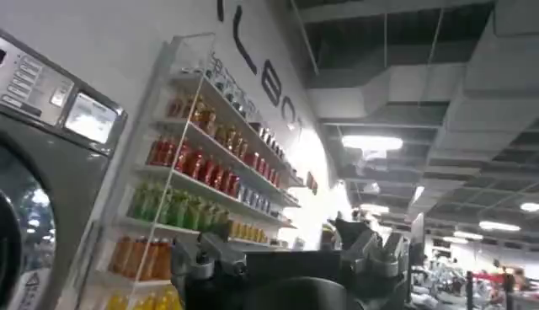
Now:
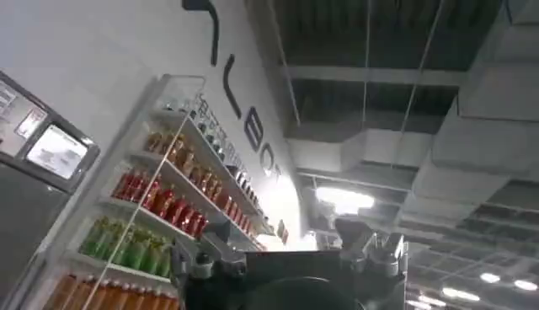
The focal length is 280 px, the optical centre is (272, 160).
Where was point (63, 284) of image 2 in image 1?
[120, 244]
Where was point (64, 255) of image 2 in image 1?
[116, 220]
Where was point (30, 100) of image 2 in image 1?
[56, 70]
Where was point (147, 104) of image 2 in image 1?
[163, 70]
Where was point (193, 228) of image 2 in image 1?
[225, 186]
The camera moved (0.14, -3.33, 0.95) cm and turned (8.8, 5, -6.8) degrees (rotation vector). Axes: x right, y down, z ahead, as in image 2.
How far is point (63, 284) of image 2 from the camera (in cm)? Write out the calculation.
Match in image 1: (120, 244)
Lens distortion: small
Corrected for the turn = (120, 244) rotated by (-8.8, -5, 6.8) degrees = (64, 277)
Shift in y = 277 − 284 = -7 px, too small to triangulate
Estimated depth ≈ 138.1 cm
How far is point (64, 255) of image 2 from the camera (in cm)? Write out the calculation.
Match in image 1: (116, 220)
Lens distortion: small
Corrected for the turn = (116, 220) rotated by (-8.8, -5, 6.8) degrees = (65, 249)
Shift in y = 249 − 255 = -6 px, too small to triangulate
Estimated depth ≈ 139.5 cm
